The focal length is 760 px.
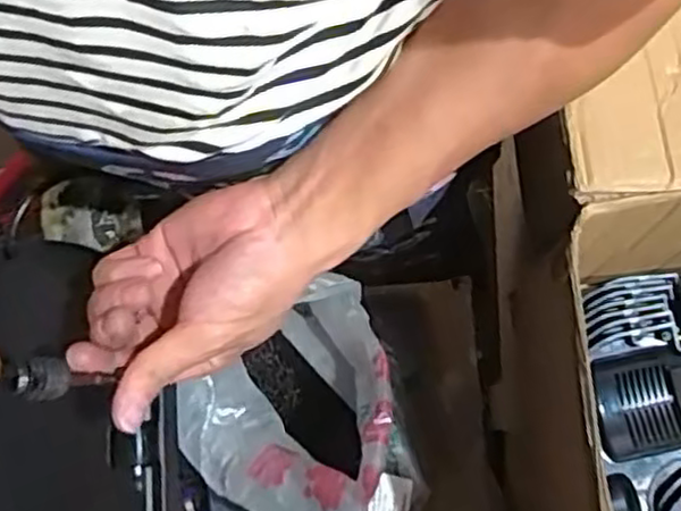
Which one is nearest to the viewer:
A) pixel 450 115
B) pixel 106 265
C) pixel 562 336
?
pixel 450 115

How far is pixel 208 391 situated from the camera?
656mm

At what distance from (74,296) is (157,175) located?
4.40 inches

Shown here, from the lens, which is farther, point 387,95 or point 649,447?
point 649,447

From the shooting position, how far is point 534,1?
0.338 meters

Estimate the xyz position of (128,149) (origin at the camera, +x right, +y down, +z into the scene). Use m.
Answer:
(-0.100, -0.052, 0.376)

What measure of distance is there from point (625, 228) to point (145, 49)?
0.352 m

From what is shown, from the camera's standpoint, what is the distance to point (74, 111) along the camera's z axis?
353 mm

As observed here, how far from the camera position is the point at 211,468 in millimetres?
655

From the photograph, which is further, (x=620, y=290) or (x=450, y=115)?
(x=620, y=290)

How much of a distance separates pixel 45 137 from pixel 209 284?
10.6 cm

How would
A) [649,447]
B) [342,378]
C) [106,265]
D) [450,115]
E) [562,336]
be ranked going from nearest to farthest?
[450,115] < [106,265] < [562,336] < [649,447] < [342,378]

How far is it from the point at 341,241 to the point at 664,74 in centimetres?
27.1

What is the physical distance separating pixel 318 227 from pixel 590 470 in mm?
234

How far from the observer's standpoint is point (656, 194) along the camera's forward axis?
1.558ft

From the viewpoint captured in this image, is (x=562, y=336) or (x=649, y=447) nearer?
(x=562, y=336)

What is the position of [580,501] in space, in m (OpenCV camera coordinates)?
(0.160, 0.163, 0.503)

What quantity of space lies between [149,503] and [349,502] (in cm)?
18.4

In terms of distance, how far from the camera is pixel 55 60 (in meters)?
0.321

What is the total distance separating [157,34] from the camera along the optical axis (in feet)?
0.984

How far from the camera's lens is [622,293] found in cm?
69.7

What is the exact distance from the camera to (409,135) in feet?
1.220

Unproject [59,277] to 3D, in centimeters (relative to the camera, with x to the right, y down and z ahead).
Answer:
(-16.4, 1.2, 47.2)
